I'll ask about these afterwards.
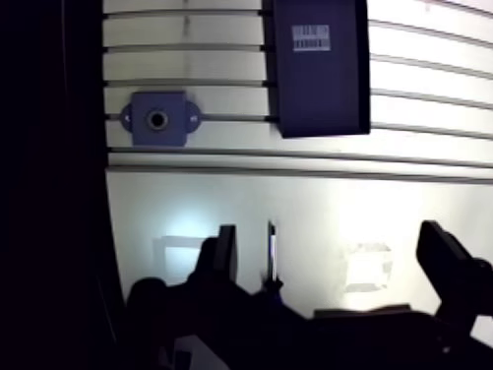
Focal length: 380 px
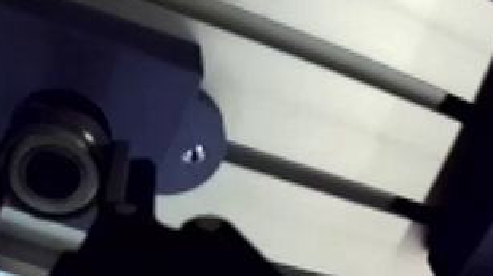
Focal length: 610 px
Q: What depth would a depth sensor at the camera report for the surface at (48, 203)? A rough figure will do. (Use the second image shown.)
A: Its depth is about 17 centimetres.
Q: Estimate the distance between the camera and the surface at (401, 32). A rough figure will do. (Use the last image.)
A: Roughly 22 centimetres.
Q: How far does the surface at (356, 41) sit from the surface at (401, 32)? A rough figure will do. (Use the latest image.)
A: Around 2 centimetres.
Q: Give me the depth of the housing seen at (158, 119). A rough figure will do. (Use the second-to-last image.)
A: It's 51 centimetres away.
